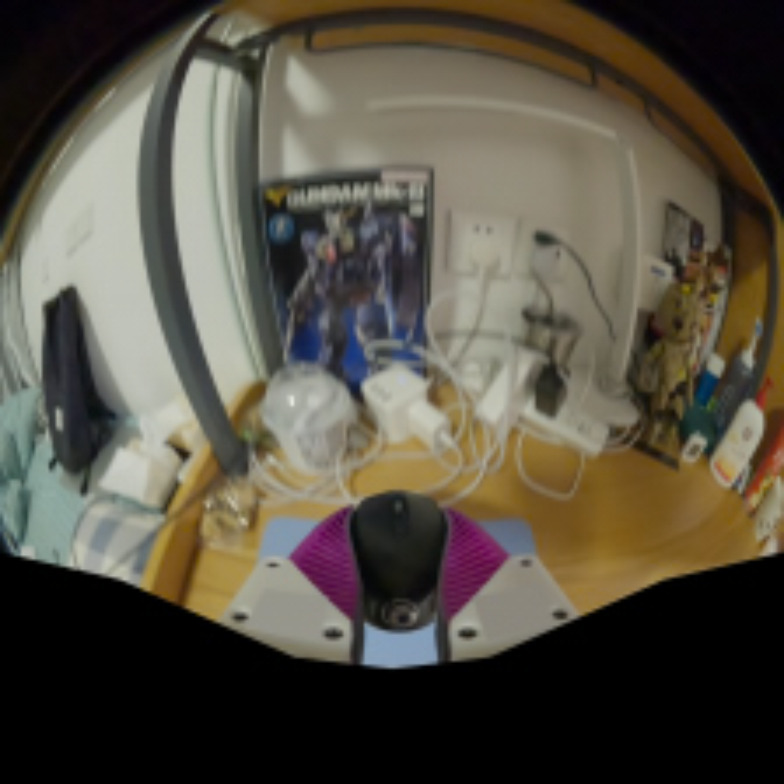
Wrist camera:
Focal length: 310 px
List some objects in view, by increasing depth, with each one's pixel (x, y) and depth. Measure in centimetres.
1. blue mouse pad: [281, 537]; 26.8 cm
2. clear plastic container: [309, 411]; 29.6 cm
3. Gundam model box: [348, 253]; 31.1 cm
4. black plug: [551, 390]; 31.3 cm
5. white power adapter: [505, 390]; 31.8 cm
6. white power strip: [575, 428]; 32.9 cm
7. white power adapter: [428, 421]; 33.6 cm
8. white power adapter: [390, 393]; 35.4 cm
9. white wall socket: [470, 236]; 35.6 cm
10. white wall socket: [547, 260]; 36.1 cm
11. white charging cable: [453, 355]; 47.1 cm

